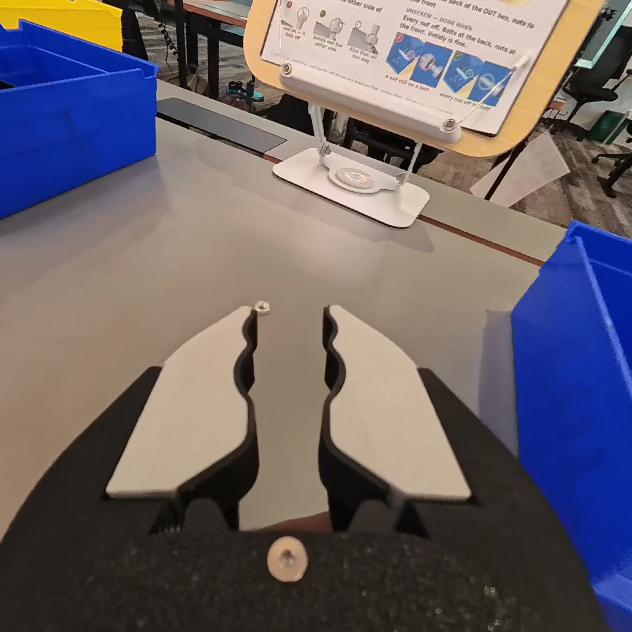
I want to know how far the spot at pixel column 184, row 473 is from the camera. 6.1 cm
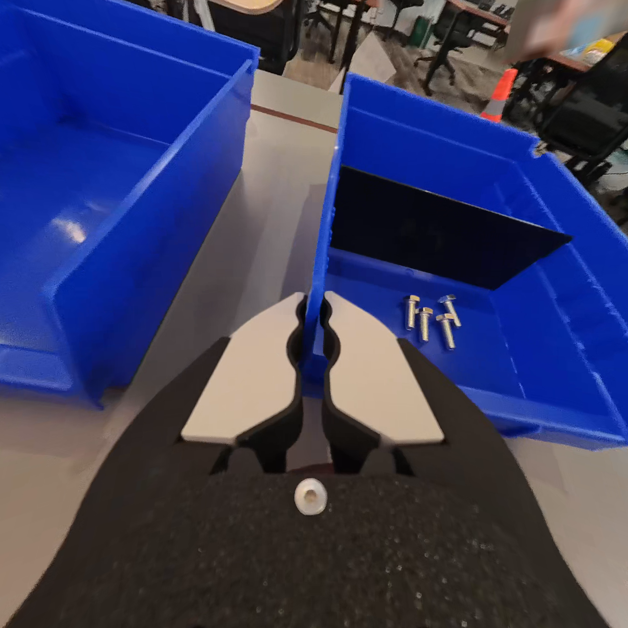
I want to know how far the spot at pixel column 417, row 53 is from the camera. 460.3 cm
